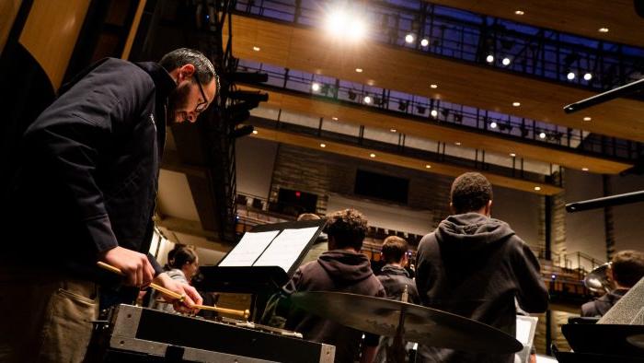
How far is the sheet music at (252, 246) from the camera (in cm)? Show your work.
Endpoints: (218, 265), (279, 230)
Real size: about 34.6 cm
Size in pixels = sqrt((279 - 218)^2 + (265 - 230)^2) = 70 px
Focal length: about 470 px
Distance = focal length * real size / size in pixels = 470 * 34.6 / 70 = 232.3 cm
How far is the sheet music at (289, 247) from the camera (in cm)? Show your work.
Endpoints: (253, 265), (317, 227)
Real size: about 33.9 cm
Size in pixels = sqrt((317 - 253)^2 + (265 - 227)^2) = 74 px
Distance = focal length * real size / size in pixels = 470 * 33.9 / 74 = 215.3 cm
